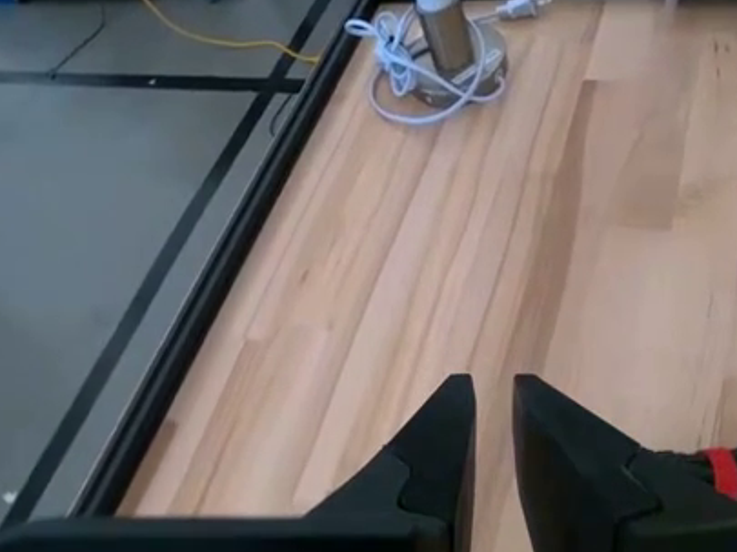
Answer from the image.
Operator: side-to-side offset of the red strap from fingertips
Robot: 138mm right
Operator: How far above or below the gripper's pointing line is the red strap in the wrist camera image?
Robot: 132mm down
